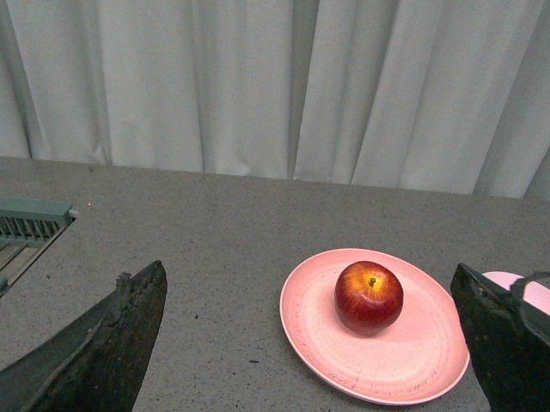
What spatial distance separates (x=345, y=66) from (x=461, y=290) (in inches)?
23.57

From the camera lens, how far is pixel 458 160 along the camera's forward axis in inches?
27.62

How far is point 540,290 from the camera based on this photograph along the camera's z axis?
50.0cm

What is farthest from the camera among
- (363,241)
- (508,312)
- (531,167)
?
(531,167)

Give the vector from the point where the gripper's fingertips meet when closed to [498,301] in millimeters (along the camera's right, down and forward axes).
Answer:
(43, 3, -22)

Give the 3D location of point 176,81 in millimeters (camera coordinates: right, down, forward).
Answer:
(-188, -249, 655)

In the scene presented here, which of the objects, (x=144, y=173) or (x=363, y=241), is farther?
(x=144, y=173)

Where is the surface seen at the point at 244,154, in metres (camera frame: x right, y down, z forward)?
(-0.064, -0.120, 0.736)

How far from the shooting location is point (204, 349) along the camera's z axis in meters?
0.393

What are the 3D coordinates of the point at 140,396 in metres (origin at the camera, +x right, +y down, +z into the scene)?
(-0.136, 0.189, 0.344)

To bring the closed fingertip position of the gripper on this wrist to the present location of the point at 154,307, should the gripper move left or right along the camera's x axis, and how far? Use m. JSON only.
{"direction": "left", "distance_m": 0.042}

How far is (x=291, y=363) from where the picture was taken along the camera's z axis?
384 millimetres

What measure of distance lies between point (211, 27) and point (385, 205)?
1.524 ft

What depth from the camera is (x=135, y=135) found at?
2.378 ft

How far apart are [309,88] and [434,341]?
1.508 ft

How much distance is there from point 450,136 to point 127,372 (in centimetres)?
72.9

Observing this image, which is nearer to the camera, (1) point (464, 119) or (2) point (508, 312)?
(2) point (508, 312)

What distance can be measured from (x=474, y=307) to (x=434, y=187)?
0.716m

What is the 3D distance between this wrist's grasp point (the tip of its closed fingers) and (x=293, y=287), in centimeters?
36.3

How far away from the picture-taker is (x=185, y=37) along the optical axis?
613 millimetres

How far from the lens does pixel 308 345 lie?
396mm

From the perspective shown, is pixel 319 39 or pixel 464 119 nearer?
pixel 319 39

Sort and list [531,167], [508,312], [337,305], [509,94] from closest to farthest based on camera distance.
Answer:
[508,312] < [337,305] < [509,94] < [531,167]

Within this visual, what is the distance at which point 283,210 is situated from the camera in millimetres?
646

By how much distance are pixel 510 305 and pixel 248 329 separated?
14.65 inches

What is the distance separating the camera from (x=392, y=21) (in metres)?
0.579

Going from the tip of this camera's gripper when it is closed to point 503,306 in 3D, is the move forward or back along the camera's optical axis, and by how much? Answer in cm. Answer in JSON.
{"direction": "back", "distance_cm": 2.3}
